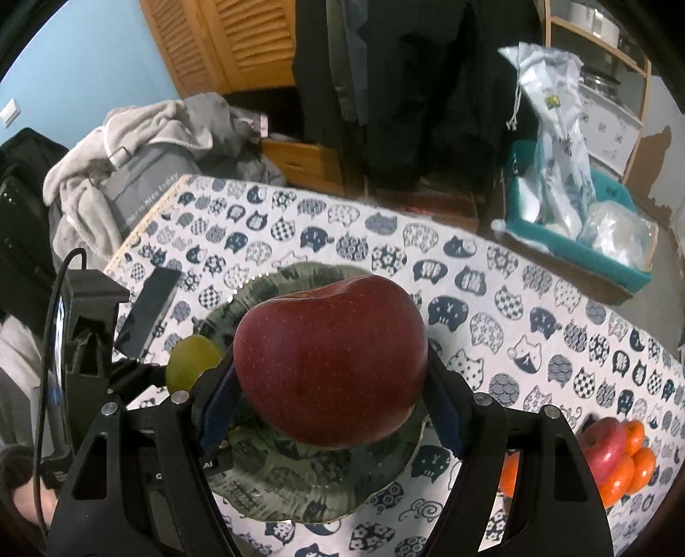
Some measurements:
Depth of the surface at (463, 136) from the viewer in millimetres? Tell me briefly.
I'd estimate 420 mm.
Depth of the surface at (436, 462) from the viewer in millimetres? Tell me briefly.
I'd estimate 170 mm.
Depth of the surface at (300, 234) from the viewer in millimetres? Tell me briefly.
I'd estimate 349 mm.
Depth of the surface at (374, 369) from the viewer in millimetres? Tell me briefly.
I'd estimate 73 mm.
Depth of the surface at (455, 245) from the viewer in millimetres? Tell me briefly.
I'd estimate 278 mm.
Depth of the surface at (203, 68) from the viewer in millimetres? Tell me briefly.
I'd estimate 615 mm.
